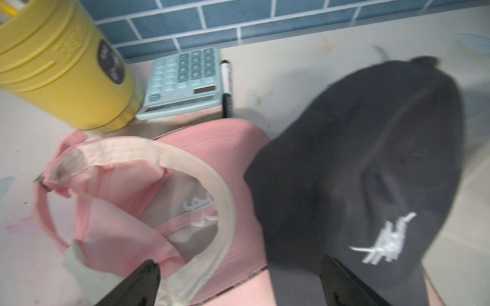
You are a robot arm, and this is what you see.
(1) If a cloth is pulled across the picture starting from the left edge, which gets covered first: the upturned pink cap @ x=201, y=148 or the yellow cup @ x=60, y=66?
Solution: the yellow cup
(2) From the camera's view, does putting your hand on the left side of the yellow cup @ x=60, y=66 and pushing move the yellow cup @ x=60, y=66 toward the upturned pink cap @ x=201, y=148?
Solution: yes
